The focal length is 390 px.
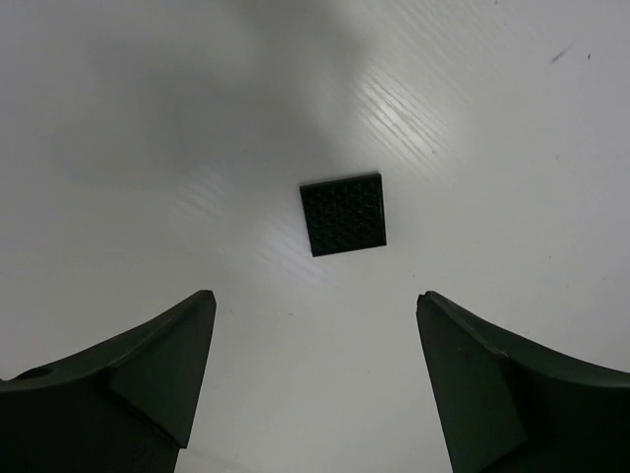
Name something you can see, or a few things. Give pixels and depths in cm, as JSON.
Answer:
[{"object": "small black textured square", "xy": [344, 213], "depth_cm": 23.3}]

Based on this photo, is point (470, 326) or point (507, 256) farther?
point (507, 256)

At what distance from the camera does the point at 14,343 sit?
0.883 ft

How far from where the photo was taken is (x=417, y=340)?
0.30 metres

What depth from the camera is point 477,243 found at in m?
0.26

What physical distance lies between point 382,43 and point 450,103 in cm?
4.9

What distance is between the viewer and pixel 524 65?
20.2 cm

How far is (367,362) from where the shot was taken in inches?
11.98

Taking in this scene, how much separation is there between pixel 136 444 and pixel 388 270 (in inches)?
7.80

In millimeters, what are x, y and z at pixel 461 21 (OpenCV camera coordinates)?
(69, -109, 189)

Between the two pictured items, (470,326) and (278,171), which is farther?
(278,171)

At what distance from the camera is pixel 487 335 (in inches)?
3.78

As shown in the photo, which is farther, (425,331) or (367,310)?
(367,310)

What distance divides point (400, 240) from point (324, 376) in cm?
13.3

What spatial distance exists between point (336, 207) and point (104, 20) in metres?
0.15

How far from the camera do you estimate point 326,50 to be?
0.629 feet

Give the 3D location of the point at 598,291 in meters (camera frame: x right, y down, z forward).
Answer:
(0.205, 0.037, 0.284)

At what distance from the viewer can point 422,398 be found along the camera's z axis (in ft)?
1.09
